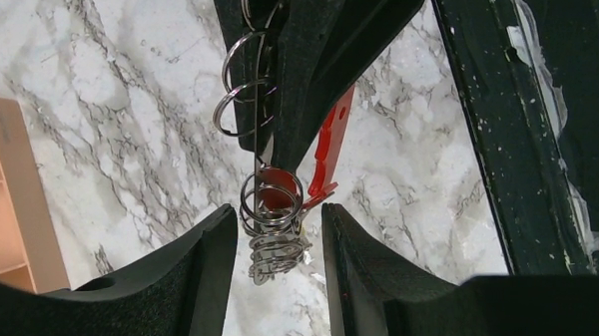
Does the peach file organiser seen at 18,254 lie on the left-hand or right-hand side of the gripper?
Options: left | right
left
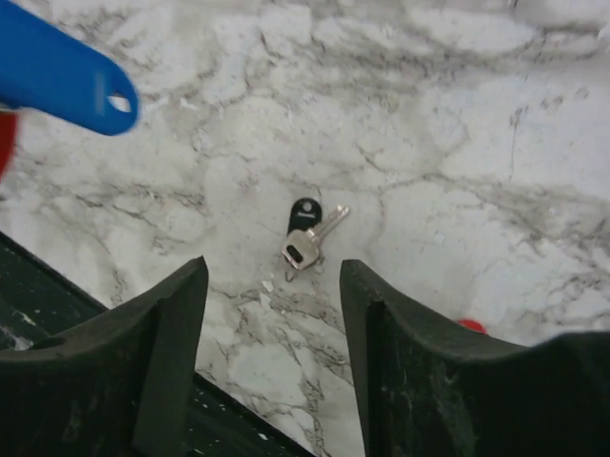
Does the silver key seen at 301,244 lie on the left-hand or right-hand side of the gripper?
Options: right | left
right
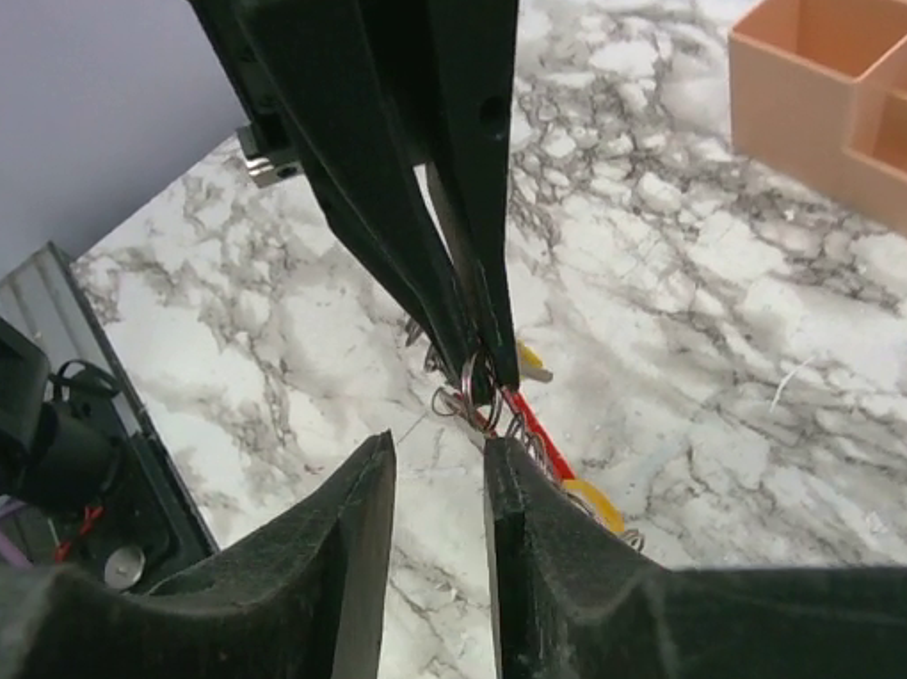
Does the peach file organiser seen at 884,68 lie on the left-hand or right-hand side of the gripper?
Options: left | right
right
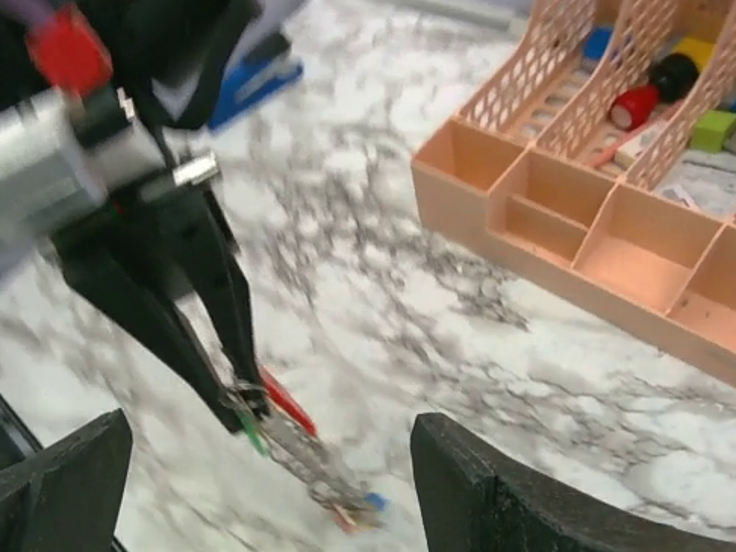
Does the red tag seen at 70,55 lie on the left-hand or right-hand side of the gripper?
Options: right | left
left
